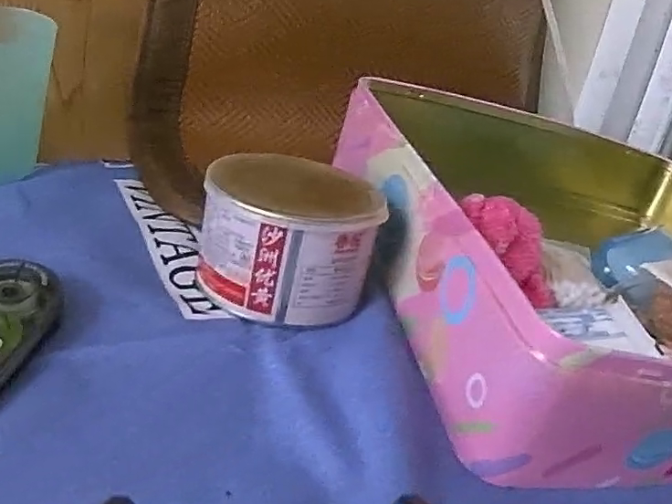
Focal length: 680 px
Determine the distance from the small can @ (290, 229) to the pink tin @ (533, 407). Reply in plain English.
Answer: In the real scene, the small can @ (290, 229) and the pink tin @ (533, 407) are separated by 12.0 centimeters, point to point.
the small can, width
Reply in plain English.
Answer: The true width of the small can is 7.7 centimeters.
